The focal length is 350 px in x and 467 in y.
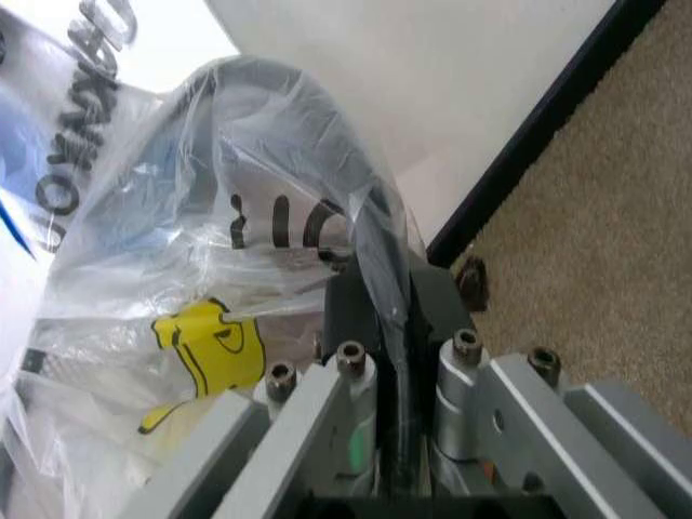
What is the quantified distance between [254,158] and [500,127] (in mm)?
391

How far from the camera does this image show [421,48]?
1.181 feet

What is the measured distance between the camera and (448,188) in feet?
1.49

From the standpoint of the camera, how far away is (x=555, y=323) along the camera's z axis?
0.39m

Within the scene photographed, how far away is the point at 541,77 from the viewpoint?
1.350ft

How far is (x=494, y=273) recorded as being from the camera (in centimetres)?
46.2

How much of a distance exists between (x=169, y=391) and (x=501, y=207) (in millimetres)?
452

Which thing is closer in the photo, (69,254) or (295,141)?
(295,141)

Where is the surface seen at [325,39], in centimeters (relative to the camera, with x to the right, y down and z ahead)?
(-1.5, -15.9, 33.4)

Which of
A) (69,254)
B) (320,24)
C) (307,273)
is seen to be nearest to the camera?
(307,273)

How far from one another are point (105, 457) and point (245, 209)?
11.2cm

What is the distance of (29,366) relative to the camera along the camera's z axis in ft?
0.61

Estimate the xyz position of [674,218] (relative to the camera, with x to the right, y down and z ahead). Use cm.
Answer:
(32.3, -3.1, 33.7)

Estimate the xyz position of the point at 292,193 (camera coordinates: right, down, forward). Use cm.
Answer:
(-1.7, -1.8, 12.5)

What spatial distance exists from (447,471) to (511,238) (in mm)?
420

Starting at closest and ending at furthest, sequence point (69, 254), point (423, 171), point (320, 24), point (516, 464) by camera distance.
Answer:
point (516, 464) → point (69, 254) → point (320, 24) → point (423, 171)

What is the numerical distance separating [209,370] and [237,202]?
54 mm

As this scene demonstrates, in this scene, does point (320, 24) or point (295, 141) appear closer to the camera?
point (295, 141)

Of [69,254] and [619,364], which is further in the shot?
[619,364]

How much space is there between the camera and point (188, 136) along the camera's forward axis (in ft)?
0.48

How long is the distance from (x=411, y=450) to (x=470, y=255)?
434 mm

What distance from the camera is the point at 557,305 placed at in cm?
39.4

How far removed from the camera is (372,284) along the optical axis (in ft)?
0.34
